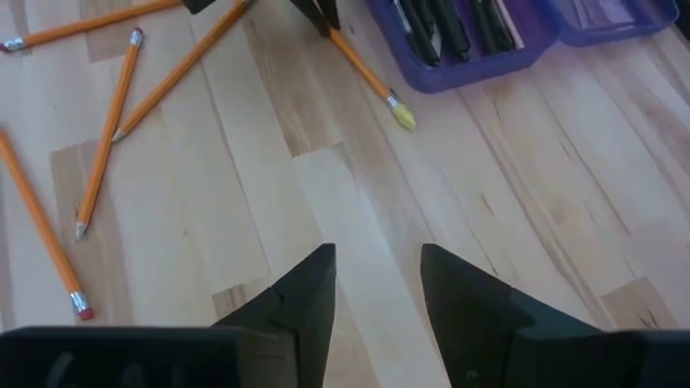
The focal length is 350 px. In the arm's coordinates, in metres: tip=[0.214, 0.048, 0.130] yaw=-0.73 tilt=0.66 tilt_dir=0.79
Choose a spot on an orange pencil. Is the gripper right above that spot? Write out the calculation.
Orange pencil: pixel (87, 205)
Spot straight below the gripper: (353, 284)
Offset right in the picture ≈ -0.196 m
Offset up in the picture ≈ 0.054 m
Picture right, in the arm's axes = (cos(yaw), sin(yaw)) = (cos(-0.73), sin(-0.73)) = (0.745, -0.667)
Picture up, in the arm's axes = (-sin(yaw), cos(yaw)) = (0.667, 0.745)
Move = offset right · picture right + offset up · picture up = -0.196 · (0.745, -0.667) + 0.054 · (0.667, 0.745) = (-0.110, 0.171) m
Target = tip + move = (0.214, 0.048) + (-0.110, 0.171) = (0.104, 0.219) m
Distance to move = √((-0.110)² + 0.171²) = 0.203 m
Lined up (within 0.02 m)? 0.203 ≥ 0.02, so no
